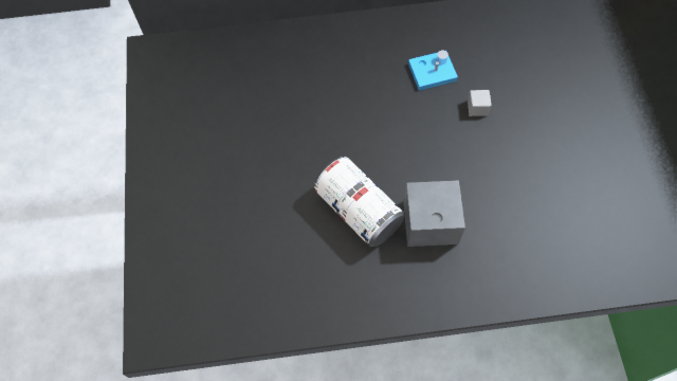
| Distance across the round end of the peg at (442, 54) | 1.7 cm |
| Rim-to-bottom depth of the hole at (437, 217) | 0.4 cm |
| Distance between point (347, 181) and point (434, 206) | 12.2 cm |
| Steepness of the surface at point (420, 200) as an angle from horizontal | 0 degrees |
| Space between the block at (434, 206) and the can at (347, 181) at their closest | 0.5 cm |
